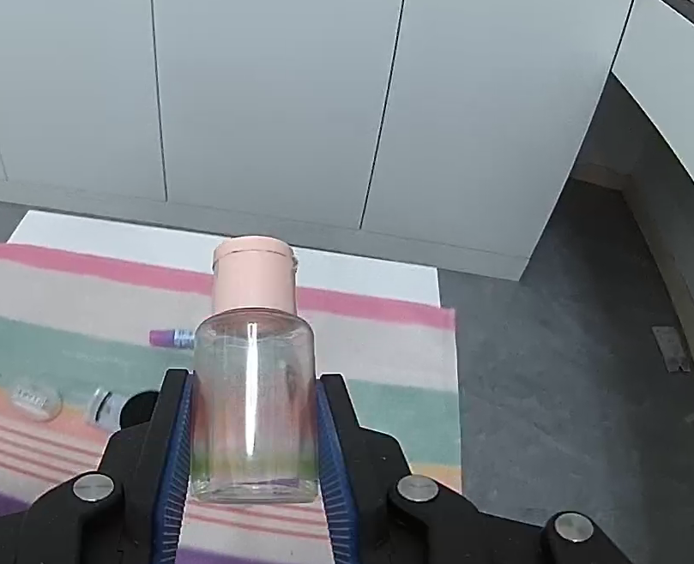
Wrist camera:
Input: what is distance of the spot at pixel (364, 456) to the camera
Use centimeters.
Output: Approximately 9.0 cm.
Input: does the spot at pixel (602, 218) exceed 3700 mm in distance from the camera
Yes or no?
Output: No.
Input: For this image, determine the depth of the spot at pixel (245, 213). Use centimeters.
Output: Approximately 123.1 cm.
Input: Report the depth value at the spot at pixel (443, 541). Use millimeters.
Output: Approximately 69 mm.
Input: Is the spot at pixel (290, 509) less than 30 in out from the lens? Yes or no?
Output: Yes.
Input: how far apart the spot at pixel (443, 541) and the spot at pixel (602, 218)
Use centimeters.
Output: Approximately 177.7 cm.
